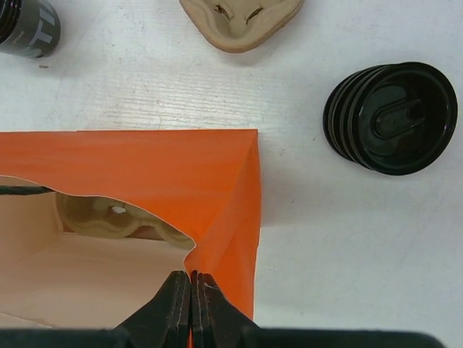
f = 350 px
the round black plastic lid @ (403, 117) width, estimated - 3 inches
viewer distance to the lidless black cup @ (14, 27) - 12 inches
